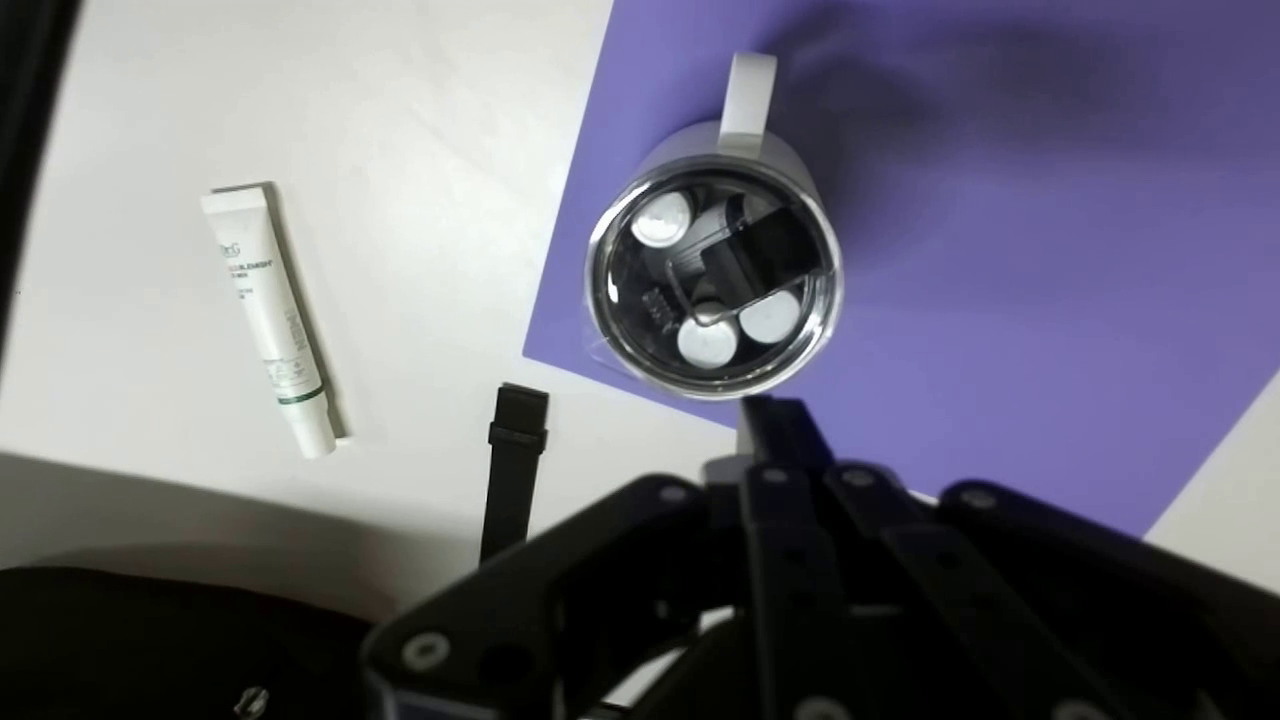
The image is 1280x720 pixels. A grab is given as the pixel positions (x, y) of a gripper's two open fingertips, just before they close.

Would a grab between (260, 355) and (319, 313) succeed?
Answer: Yes

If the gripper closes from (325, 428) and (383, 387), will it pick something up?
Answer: No

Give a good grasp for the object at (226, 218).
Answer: [[235, 317], [328, 313]]

